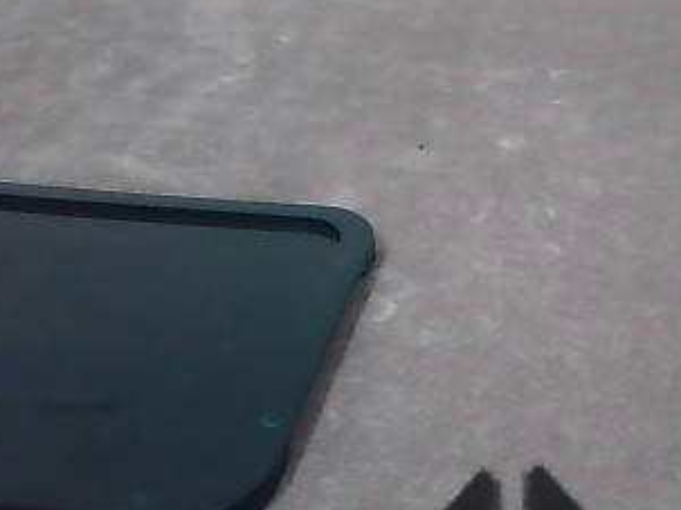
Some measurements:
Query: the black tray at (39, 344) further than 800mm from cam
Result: no
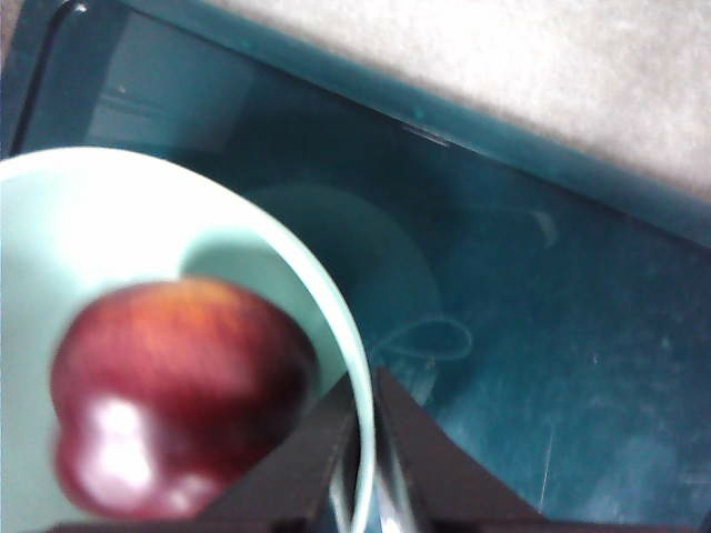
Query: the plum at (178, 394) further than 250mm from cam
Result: no
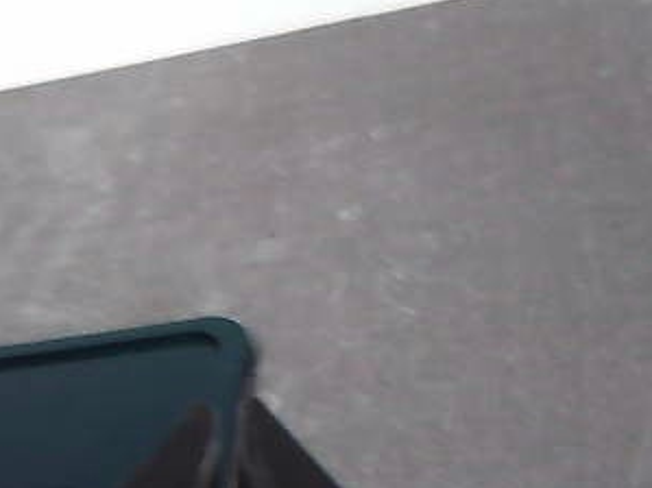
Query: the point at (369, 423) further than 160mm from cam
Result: yes
